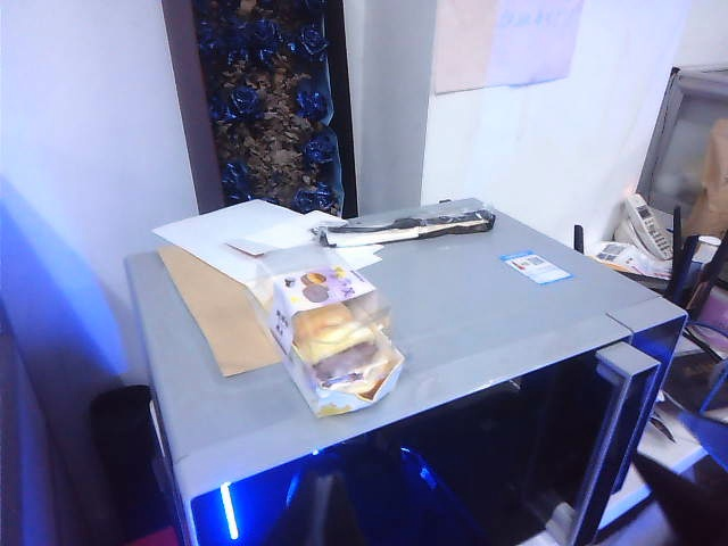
the brown paper sheet at x=221, y=304 left-right offset from the fingertips: left by 13 cm
end effector approach offset of the brown paper sheet at x=221, y=304: 31 cm
